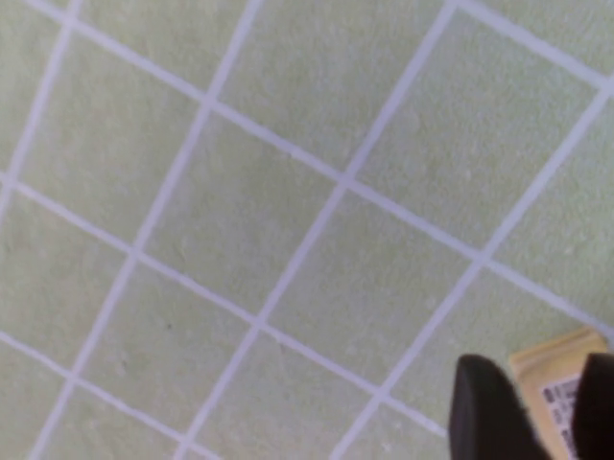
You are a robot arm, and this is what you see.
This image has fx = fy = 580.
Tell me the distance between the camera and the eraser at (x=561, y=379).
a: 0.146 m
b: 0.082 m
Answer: a
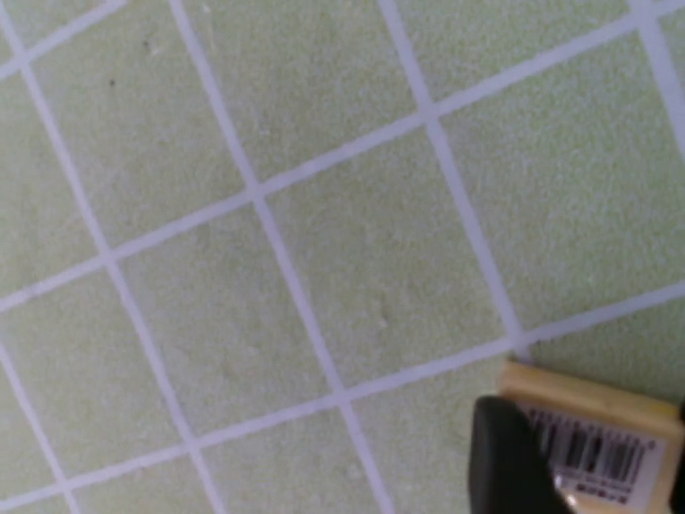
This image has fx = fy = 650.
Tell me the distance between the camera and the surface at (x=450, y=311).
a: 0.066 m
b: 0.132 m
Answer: b
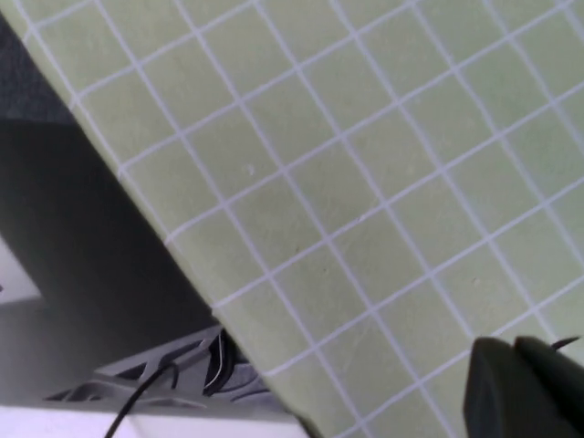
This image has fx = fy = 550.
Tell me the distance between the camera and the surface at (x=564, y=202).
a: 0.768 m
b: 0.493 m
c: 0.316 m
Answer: c
